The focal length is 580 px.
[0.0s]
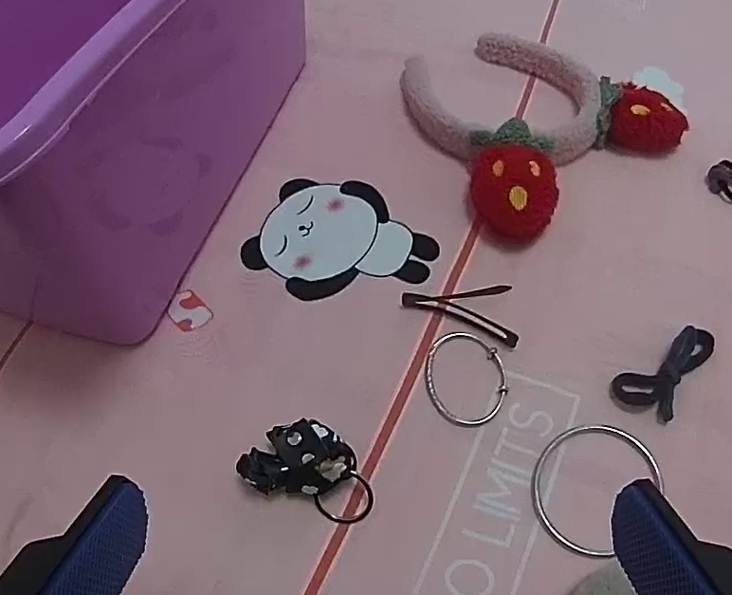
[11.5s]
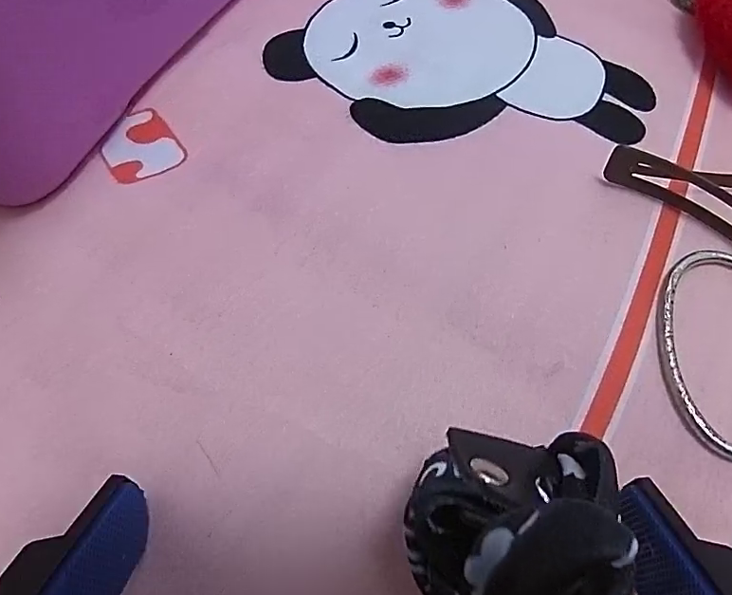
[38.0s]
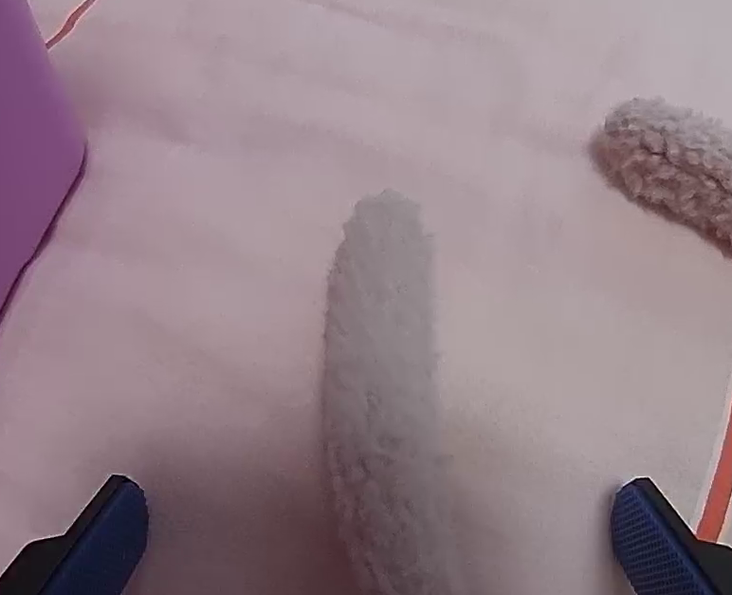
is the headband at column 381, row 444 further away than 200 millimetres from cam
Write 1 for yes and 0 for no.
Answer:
0
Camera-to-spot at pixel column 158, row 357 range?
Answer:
roughly 127 millimetres
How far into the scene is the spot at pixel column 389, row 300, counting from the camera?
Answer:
roughly 107 millimetres
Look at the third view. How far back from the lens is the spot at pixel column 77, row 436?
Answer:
roughly 120 millimetres
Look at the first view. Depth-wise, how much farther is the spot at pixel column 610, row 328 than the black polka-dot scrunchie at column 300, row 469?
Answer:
roughly 53 millimetres
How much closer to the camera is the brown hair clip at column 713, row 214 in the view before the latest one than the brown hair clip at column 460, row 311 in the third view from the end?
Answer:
196 millimetres
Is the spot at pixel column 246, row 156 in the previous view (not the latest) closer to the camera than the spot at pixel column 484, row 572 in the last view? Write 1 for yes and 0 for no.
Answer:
0
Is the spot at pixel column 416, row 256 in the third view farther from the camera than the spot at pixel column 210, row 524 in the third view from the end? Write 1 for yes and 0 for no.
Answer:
0
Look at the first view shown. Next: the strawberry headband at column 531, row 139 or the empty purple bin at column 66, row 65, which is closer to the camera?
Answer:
the empty purple bin
